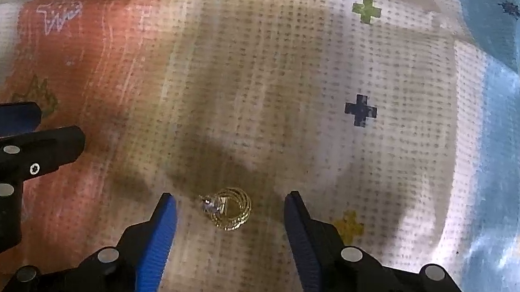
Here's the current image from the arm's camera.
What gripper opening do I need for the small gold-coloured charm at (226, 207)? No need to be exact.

It's about 2 cm across.

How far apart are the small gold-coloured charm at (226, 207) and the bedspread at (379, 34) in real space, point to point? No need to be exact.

It comes to 12 cm.

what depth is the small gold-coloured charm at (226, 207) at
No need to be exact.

Roughly 13 cm.

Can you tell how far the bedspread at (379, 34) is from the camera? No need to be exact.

13 cm or so.

